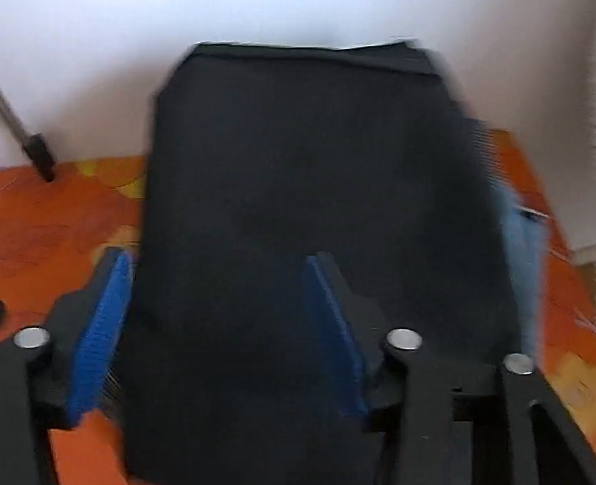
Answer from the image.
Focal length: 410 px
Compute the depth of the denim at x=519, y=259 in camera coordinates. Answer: ~262 mm
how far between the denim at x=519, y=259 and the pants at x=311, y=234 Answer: ~172 mm
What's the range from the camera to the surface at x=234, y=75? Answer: ~214 mm
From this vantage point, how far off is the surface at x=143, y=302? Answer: ~164 mm
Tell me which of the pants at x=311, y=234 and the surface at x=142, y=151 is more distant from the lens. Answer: The surface at x=142, y=151
